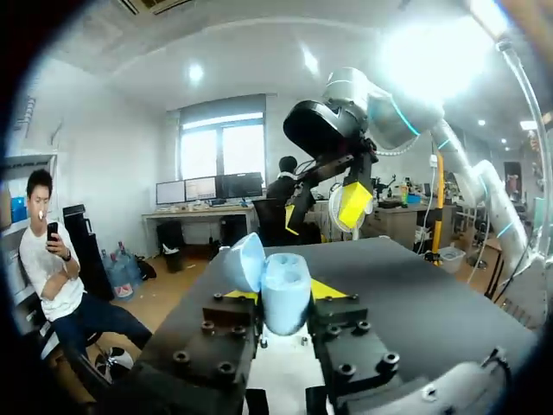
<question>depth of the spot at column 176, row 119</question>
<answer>2.61m</answer>
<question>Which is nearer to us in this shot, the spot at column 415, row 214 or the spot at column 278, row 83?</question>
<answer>the spot at column 415, row 214</answer>
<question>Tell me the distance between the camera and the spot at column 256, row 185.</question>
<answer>2.50m</answer>
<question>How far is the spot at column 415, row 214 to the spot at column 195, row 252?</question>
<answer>2.91m</answer>
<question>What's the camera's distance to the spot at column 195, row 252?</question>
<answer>2.54m</answer>
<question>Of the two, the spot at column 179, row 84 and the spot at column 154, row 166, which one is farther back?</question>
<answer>the spot at column 154, row 166</answer>
